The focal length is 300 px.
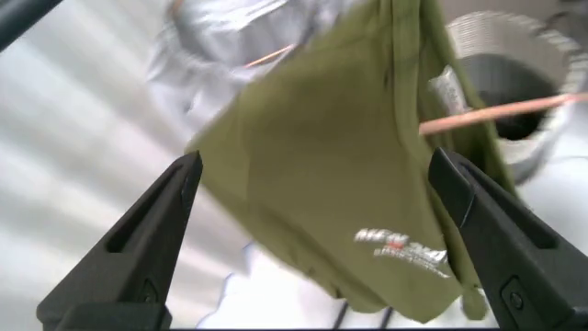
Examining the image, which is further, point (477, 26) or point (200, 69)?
point (477, 26)

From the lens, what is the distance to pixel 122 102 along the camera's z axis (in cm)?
88.5

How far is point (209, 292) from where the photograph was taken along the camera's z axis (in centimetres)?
128.9

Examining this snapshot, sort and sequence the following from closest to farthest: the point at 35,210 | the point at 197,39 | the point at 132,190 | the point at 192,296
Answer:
the point at 197,39, the point at 35,210, the point at 132,190, the point at 192,296

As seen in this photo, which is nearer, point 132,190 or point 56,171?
point 56,171

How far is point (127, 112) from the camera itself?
901 millimetres

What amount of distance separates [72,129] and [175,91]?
19.71 inches

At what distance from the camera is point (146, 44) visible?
87.9 centimetres

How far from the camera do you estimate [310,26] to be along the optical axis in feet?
1.263

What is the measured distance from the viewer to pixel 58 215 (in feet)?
2.696

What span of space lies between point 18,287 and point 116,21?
766 millimetres

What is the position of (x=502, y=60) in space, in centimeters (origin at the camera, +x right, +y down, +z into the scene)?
(70.8, -36.6, 99.5)

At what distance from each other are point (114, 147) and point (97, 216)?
21.4 centimetres

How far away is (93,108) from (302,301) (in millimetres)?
978

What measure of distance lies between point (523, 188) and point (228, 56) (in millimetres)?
1061

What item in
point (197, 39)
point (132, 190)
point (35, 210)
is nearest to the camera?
point (197, 39)

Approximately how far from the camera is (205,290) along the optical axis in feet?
4.171

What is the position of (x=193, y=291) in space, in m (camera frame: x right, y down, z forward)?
(-0.402, 0.504, 1.218)

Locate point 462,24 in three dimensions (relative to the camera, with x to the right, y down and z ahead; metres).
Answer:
(0.563, -0.477, 0.975)

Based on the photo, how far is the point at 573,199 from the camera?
36.54 inches

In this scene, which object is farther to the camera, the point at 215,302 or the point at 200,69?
the point at 215,302

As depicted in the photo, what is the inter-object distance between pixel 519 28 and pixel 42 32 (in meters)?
1.275

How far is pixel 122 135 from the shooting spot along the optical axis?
2.965 feet
